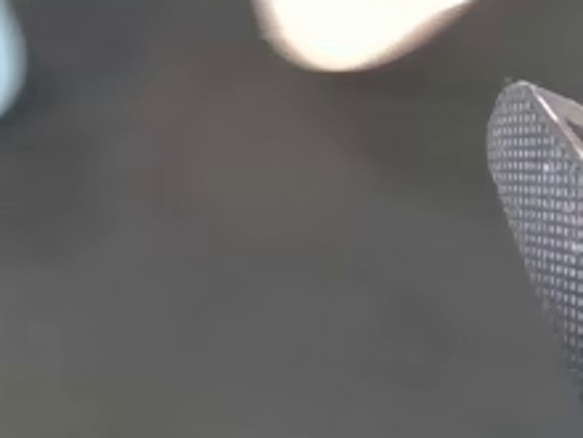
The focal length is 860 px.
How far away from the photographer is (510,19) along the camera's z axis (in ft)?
1.30

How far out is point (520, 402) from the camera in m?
0.37

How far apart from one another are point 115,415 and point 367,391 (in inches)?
3.95

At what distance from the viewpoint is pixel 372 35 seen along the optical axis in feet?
1.03

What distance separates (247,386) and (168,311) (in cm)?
4.3

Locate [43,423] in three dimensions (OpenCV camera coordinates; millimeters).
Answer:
(-100, 82, 341)

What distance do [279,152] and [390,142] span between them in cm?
4.7

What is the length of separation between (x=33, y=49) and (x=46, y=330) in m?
0.12

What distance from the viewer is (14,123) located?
1.174 feet

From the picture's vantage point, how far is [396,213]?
374 millimetres

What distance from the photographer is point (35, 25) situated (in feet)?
1.20

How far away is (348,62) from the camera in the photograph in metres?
0.36

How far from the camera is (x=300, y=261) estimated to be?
36.5cm

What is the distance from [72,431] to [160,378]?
0.04 m

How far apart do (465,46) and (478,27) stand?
0.01 meters

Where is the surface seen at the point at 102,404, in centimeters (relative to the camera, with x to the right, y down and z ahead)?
(-7.7, 7.5, 34.5)

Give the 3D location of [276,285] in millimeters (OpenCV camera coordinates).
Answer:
(-8, 27, 362)

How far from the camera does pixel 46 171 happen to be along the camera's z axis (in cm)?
35.7
